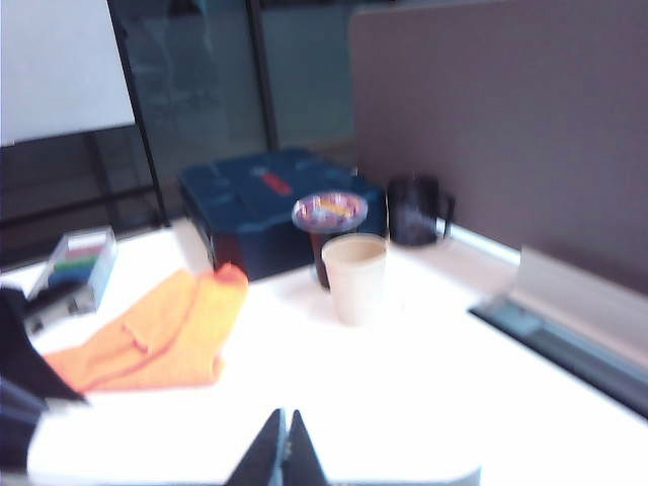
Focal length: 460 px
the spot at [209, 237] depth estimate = 654mm
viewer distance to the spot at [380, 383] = 456mm
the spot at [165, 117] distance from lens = 2555mm
